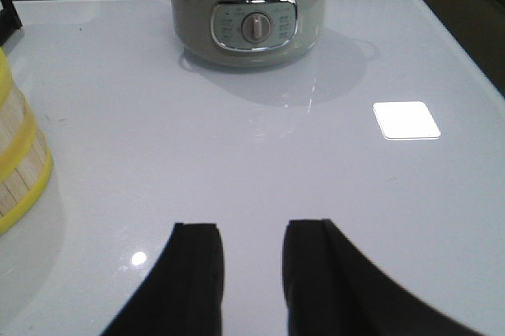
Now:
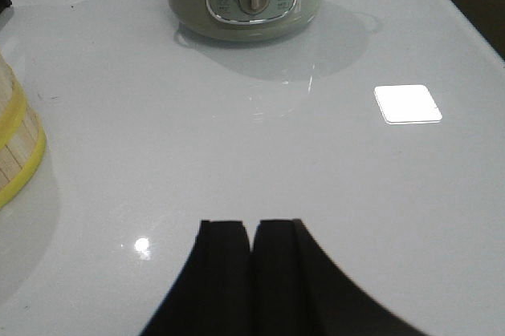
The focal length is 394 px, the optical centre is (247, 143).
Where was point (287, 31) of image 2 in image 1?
[288, 58]
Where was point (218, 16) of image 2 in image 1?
[222, 44]
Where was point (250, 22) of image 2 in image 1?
[252, 49]
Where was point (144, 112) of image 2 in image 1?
[149, 135]
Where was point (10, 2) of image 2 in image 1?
[21, 24]
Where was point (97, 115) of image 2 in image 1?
[103, 137]
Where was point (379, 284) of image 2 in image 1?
hidden
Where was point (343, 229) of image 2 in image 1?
hidden
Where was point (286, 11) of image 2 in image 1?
[287, 40]
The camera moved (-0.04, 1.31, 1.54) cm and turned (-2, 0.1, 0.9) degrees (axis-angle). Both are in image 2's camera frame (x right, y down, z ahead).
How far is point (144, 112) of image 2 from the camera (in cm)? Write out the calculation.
Match in image 1: (149, 135)
Lens distortion: small
With the camera's turn undone = (149, 135) rotated by (2, -0.1, -0.9) degrees = (148, 123)
Disparity in y = 123 - 112 = 11 px
Pixels from centre = 123 - 143 = -20 px
Depth = (focal length * move down - pixels from centre * move ahead) / disparity = (394 * 1.31 - (-20) * 1.54) / 11 = (516.14 - (-30.8)) / 11 = 546.94 / 11 = 49.7 cm
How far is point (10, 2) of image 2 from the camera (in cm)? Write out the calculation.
Match in image 1: (21, 24)
Lens distortion: small
With the camera's turn undone = (21, 24) rotated by (2, -0.1, -0.9) degrees = (16, 12)
Disparity in y = 12 - 2 = 10 px
Pixels from centre = 12 - 143 = -131 px
Depth = (focal length * move down - pixels from centre * move ahead) / disparity = (394 * 1.31 - (-131) * 1.54) / 10 = (516.14 - (-201.74)) / 10 = 717.88 / 10 = 71.8 cm
